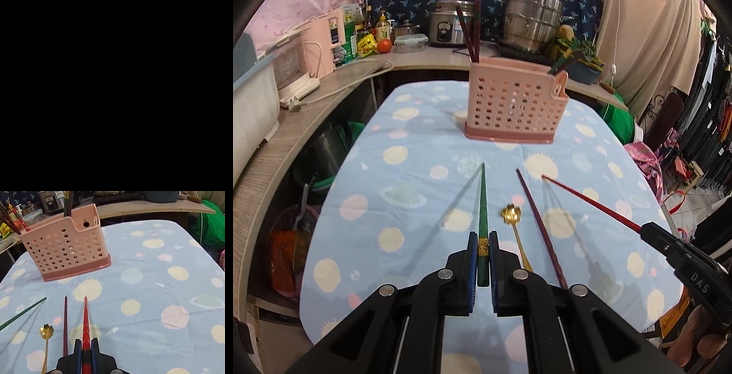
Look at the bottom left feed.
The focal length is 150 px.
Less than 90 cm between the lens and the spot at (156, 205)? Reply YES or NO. YES
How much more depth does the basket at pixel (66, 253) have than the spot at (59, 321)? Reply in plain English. Something like 7.0 cm.
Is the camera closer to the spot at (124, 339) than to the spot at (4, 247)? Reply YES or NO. YES
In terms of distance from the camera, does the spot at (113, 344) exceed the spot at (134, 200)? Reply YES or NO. NO
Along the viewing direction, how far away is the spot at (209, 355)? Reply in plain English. 17.3 cm or so.
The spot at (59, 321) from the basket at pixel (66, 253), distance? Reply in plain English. Somewhere around 15.8 cm.
